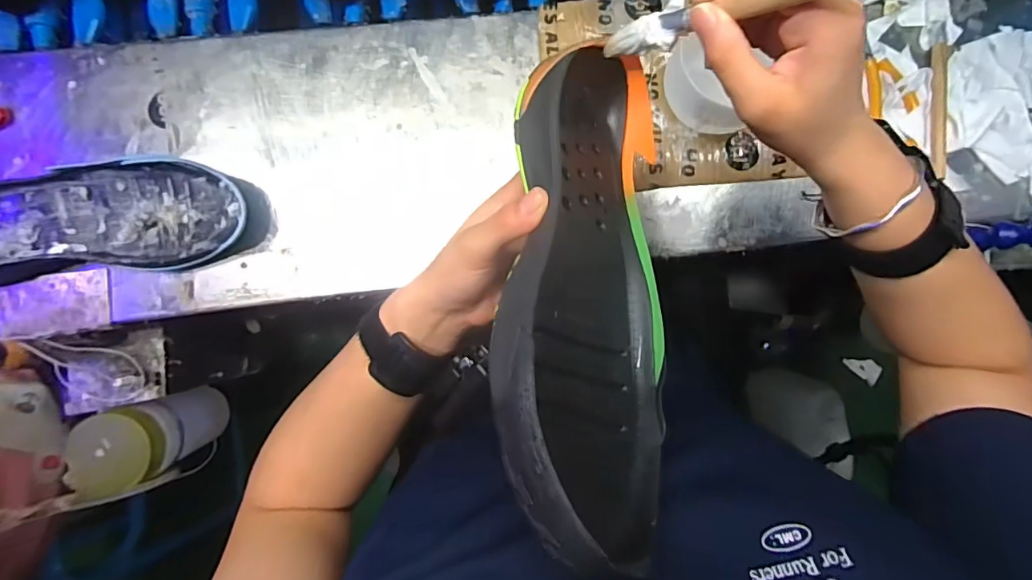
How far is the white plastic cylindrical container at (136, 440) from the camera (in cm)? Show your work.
Opposite edges: (65, 469), (229, 419)
Physical size ≈ 17.2 cm
Size in pixels = √((229 - 65)² + (469 - 419)²) = 171 px
Focal length ≈ 500 px
Depth = focal length × physical size / size in pixels = 500 × 17.2 / 171 = 50.3 cm
